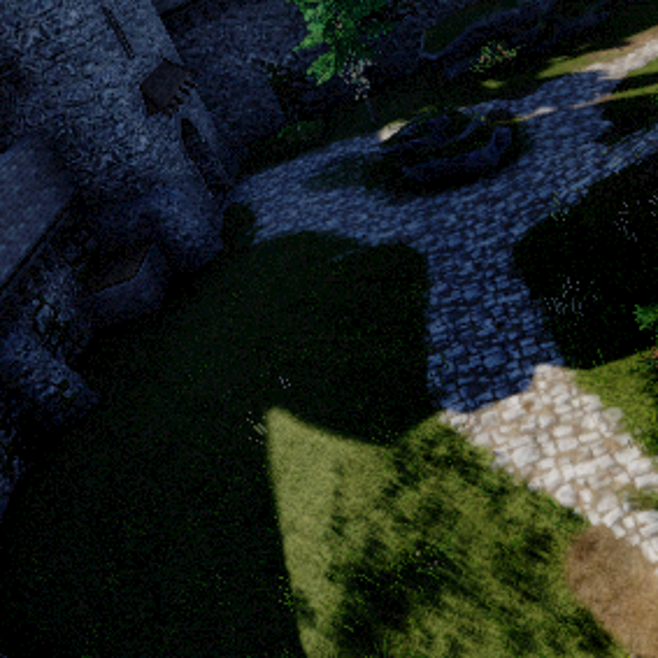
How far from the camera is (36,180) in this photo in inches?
974

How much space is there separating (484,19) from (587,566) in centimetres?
2635

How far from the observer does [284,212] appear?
28282mm

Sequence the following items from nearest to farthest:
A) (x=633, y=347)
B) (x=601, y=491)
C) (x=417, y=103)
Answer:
(x=601, y=491) < (x=633, y=347) < (x=417, y=103)

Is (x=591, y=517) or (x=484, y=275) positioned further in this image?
(x=484, y=275)

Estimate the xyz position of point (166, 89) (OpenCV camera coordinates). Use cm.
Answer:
(-669, -987, 2921)

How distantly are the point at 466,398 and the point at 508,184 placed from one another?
28.2ft

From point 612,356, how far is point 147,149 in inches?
732

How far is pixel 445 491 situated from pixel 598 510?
2.93m

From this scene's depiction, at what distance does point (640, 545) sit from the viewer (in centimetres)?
1186

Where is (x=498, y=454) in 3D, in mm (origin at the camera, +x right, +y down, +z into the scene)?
(3144, 2224, 14407)

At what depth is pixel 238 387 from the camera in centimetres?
2005

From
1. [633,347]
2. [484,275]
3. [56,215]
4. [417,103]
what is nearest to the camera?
[633,347]

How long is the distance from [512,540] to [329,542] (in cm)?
361

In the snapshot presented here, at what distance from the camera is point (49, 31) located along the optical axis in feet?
79.6

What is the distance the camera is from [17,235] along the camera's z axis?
22838mm

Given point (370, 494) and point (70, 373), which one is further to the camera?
point (70, 373)

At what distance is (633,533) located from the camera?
39.5 feet

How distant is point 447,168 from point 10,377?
14.7 m

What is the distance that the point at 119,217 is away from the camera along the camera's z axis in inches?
1093

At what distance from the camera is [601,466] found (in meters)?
13.1

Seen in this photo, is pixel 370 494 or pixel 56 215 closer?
pixel 370 494

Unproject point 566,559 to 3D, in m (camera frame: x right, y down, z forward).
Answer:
(3.80, 3.59, 12.73)
